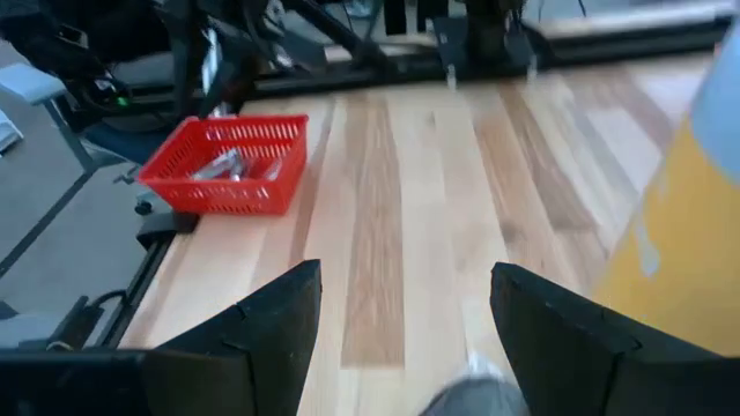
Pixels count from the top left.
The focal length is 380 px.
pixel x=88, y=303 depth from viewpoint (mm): 296
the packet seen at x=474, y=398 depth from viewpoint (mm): 240
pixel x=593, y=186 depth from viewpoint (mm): 357
